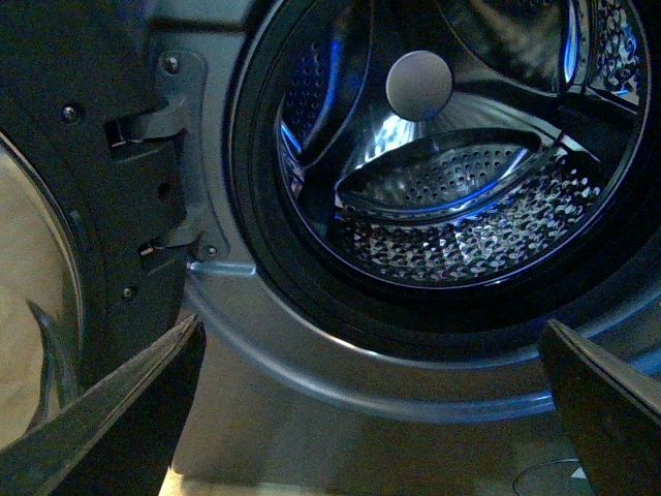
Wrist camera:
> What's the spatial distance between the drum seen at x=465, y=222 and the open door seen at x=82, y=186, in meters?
0.596 m
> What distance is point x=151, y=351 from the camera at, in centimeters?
8.2 cm
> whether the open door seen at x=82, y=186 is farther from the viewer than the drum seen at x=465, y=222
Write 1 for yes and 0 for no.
0
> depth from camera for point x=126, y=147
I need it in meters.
0.251 m
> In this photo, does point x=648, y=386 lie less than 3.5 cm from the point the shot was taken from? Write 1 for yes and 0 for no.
0
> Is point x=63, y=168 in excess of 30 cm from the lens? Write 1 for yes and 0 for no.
0
